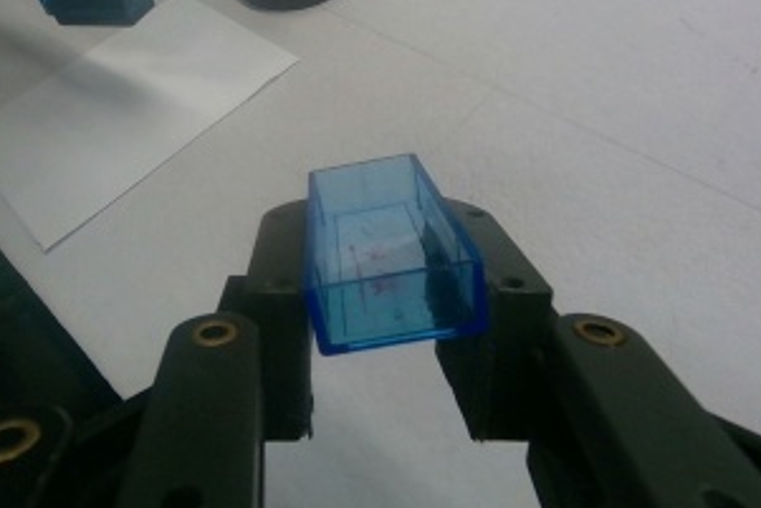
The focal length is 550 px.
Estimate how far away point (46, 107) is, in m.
0.285
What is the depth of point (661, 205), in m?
0.204
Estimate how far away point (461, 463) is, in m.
0.165
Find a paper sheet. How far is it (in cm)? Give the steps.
Location: (97, 125)
Opposite edges: (2, 194), (231, 23)
Apparent span = sqrt((231 - 2)^2 + (194 - 23)^2) = 286 px
Actual span: about 14.6 cm
Distance from the camera = focal length * actual span / apparent span = 550 * 14.6 / 286 = 28.1 cm
